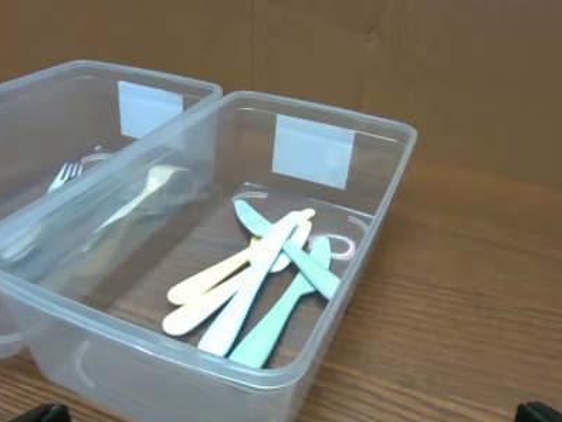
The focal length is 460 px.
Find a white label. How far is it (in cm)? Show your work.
Pixel: (314, 144)
Opposite edges: (275, 144), (350, 159)
Size in the image = sqrt((350 - 275)^2 + (159 - 144)^2) = 76 px
True size: about 8.0 cm
Depth = focal length * true size / size in the image = 460 * 8.0 / 76 = 48.4 cm
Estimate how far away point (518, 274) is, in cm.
41.7
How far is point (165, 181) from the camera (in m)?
0.401
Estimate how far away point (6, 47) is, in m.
0.711
